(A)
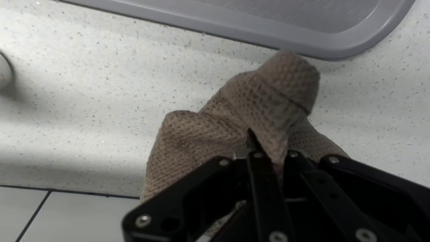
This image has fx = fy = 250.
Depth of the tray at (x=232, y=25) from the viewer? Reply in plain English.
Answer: The photo places the tray at (x=232, y=25) at a depth of 0.222 m.
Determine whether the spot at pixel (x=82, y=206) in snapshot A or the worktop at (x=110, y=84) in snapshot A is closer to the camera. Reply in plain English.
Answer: For the spot at pixel (x=82, y=206) in snapshot A versus the worktop at (x=110, y=84) in snapshot A, closer to the camera is the worktop at (x=110, y=84) in snapshot A.
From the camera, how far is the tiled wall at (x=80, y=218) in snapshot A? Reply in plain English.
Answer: From the lens, the tiled wall at (x=80, y=218) in snapshot A is about 0.343 m away.
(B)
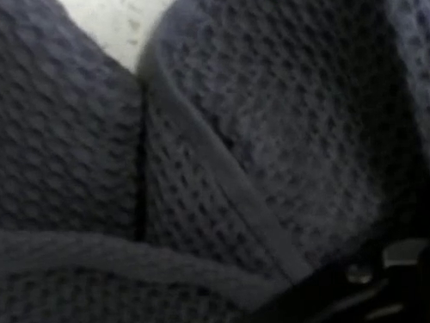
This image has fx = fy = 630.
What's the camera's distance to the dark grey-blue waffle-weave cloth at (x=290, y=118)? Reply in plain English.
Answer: From the viewpoint of this photo, the dark grey-blue waffle-weave cloth at (x=290, y=118) is 0.156 m away.
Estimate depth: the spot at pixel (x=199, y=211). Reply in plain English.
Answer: The spot at pixel (x=199, y=211) sits 0.164 m from the camera.
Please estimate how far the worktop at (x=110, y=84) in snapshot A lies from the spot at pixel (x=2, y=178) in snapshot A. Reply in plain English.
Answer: The 3D distance between the worktop at (x=110, y=84) in snapshot A and the spot at pixel (x=2, y=178) in snapshot A comes to 0.243 m.
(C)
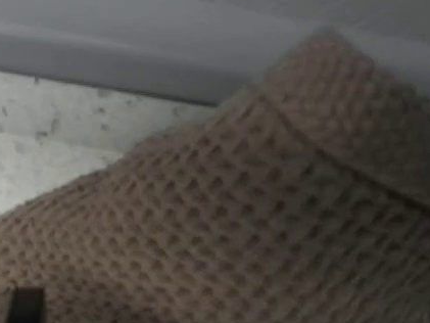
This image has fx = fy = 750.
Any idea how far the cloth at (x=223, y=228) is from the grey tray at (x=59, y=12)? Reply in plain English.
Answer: The segment joining the cloth at (x=223, y=228) and the grey tray at (x=59, y=12) has a length of 0.068 m.
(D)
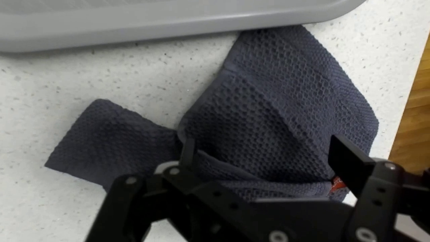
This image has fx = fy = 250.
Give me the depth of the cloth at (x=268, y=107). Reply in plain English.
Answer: In this image, the depth of the cloth at (x=268, y=107) is roughly 0.178 m.
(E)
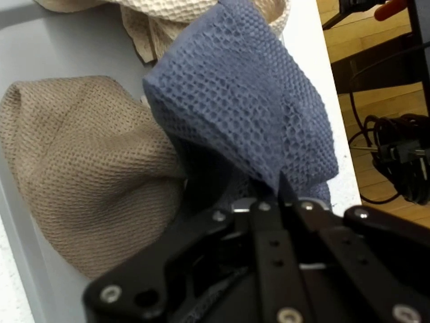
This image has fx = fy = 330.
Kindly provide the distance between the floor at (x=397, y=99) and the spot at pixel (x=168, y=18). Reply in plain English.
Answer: The direct distance between the floor at (x=397, y=99) and the spot at pixel (x=168, y=18) works out to 1.140 m.
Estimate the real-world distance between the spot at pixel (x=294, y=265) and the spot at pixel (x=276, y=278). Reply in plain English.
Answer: The 3D distance between the spot at pixel (x=294, y=265) and the spot at pixel (x=276, y=278) comes to 0.008 m.
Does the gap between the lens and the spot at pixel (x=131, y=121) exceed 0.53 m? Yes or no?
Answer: No
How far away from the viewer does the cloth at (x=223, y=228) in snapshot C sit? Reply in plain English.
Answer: The photo places the cloth at (x=223, y=228) in snapshot C at a depth of 0.151 m.
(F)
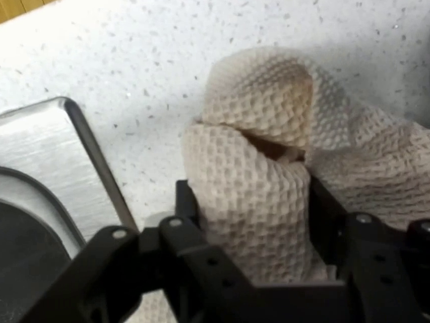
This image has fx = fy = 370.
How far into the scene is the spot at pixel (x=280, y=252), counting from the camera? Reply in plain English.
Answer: The depth of the spot at pixel (x=280, y=252) is 0.154 m.
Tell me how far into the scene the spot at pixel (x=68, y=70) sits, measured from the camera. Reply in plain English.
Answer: The photo places the spot at pixel (x=68, y=70) at a depth of 0.180 m.
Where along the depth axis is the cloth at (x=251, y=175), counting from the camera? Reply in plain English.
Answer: The estimated depth of the cloth at (x=251, y=175) from the camera is 0.148 m.
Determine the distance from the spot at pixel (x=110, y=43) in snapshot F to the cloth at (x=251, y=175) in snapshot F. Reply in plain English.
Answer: Straight-line distance, the spot at pixel (x=110, y=43) in snapshot F to the cloth at (x=251, y=175) in snapshot F: 0.096 m.
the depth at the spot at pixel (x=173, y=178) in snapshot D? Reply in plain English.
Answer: Looking through the camera, the spot at pixel (x=173, y=178) in snapshot D is about 0.106 m away.
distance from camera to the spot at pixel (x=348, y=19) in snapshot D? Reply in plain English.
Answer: The distance between the lens and the spot at pixel (x=348, y=19) in snapshot D is 0.194 m.
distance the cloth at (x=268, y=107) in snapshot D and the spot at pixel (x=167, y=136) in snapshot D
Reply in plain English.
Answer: Straight-line distance, the cloth at (x=268, y=107) in snapshot D to the spot at pixel (x=167, y=136) in snapshot D: 0.092 m.
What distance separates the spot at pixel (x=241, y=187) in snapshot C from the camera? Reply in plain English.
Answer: From the lens, the spot at pixel (x=241, y=187) in snapshot C is about 0.149 m away.
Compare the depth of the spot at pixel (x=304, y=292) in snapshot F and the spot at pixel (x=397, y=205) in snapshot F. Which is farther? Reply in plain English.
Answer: Between the spot at pixel (x=304, y=292) in snapshot F and the spot at pixel (x=397, y=205) in snapshot F, the one lying at greater depth is the spot at pixel (x=397, y=205) in snapshot F.
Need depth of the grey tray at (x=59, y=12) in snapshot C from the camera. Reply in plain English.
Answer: The grey tray at (x=59, y=12) in snapshot C lies at roughly 0.178 m from the camera.
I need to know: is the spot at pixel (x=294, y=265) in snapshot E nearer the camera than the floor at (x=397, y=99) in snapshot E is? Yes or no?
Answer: Yes
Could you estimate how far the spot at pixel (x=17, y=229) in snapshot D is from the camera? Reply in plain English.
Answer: From the lens, the spot at pixel (x=17, y=229) in snapshot D is about 0.245 m away.
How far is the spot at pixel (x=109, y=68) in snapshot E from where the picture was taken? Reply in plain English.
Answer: The spot at pixel (x=109, y=68) in snapshot E sits 0.315 m from the camera.
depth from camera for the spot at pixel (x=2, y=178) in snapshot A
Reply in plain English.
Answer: Relative to the camera, the spot at pixel (x=2, y=178) in snapshot A sits at a depth of 0.353 m.
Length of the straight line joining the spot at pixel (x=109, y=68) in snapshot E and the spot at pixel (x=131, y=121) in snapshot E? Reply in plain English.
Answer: From the spot at pixel (x=109, y=68) in snapshot E to the spot at pixel (x=131, y=121) in snapshot E it is 0.064 m.
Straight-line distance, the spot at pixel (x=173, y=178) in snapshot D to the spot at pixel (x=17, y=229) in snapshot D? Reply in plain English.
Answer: A string stretched from the spot at pixel (x=173, y=178) in snapshot D to the spot at pixel (x=17, y=229) in snapshot D would measure 0.244 m.
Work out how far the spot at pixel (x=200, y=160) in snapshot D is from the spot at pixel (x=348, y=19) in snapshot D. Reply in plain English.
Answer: Straight-line distance, the spot at pixel (x=200, y=160) in snapshot D to the spot at pixel (x=348, y=19) in snapshot D: 0.163 m.
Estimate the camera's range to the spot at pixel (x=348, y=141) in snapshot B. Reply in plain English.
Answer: The estimated depth of the spot at pixel (x=348, y=141) in snapshot B from the camera is 0.153 m.
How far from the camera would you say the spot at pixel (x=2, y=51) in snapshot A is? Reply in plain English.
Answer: The depth of the spot at pixel (x=2, y=51) in snapshot A is 0.246 m.
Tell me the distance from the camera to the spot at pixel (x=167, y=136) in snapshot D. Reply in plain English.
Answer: The estimated depth of the spot at pixel (x=167, y=136) in snapshot D from the camera is 0.214 m.
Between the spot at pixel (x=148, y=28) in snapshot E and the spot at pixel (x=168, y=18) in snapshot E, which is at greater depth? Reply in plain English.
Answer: Depth comparison of the spot at pixel (x=148, y=28) in snapshot E and the spot at pixel (x=168, y=18) in snapshot E: the farther is the spot at pixel (x=148, y=28) in snapshot E.
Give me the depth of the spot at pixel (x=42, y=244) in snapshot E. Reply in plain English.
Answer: Seen from the camera, the spot at pixel (x=42, y=244) in snapshot E lies at a depth of 0.341 m.
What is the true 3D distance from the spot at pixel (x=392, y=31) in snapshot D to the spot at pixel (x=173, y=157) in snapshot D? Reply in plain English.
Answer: The distance separating the spot at pixel (x=392, y=31) in snapshot D and the spot at pixel (x=173, y=157) in snapshot D is roughly 0.217 m.
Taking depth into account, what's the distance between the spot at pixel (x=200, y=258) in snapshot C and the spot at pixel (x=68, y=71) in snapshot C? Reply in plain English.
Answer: The straight-line distance between the spot at pixel (x=200, y=258) in snapshot C and the spot at pixel (x=68, y=71) in snapshot C is 0.058 m.
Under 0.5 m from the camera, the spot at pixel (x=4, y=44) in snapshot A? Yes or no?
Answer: Yes
